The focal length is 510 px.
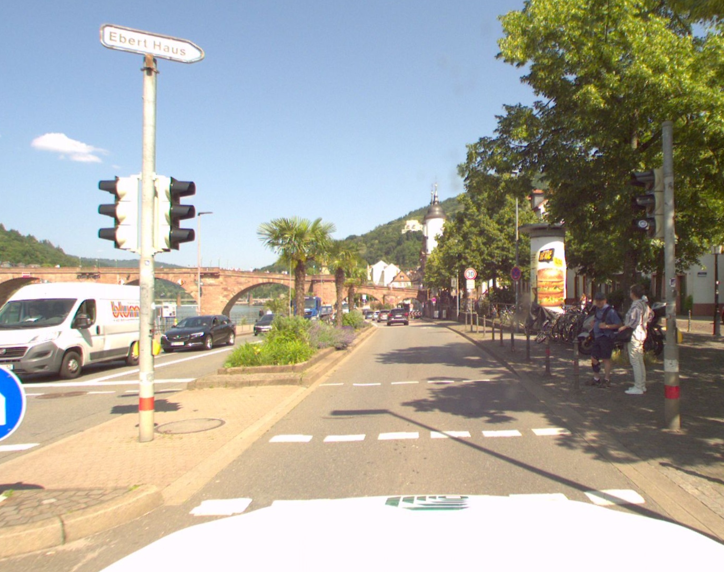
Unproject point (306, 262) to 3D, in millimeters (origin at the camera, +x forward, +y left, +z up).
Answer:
(16277, 1639, 704)

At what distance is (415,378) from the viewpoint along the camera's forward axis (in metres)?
10.3

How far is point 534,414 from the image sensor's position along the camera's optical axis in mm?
6545

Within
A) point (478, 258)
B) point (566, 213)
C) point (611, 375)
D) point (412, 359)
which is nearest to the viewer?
point (611, 375)

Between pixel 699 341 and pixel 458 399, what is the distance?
37.3 ft

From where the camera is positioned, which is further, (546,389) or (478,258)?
(478,258)

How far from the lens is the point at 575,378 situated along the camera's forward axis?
25.9ft

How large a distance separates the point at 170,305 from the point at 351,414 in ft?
104

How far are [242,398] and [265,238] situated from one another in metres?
8.07

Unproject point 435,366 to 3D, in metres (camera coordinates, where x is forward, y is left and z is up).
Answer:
(12.09, -1.82, -1.92)

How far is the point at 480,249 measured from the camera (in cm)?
3195

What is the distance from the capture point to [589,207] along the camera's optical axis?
37.7 ft

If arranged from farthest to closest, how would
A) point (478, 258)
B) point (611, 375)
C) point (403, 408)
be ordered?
point (478, 258) > point (611, 375) > point (403, 408)

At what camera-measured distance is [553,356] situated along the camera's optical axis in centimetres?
1203

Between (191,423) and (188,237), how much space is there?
242 cm

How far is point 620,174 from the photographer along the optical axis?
9681 mm

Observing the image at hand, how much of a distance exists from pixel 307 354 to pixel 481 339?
8645 mm

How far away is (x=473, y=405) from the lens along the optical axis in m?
7.37

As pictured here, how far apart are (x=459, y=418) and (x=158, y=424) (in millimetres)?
3774

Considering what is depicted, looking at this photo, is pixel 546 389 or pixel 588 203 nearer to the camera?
pixel 546 389

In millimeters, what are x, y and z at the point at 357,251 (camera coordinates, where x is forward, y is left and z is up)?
(23863, 104, 1590)

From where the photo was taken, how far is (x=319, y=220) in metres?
15.7

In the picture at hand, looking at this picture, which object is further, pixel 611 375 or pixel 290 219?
pixel 290 219
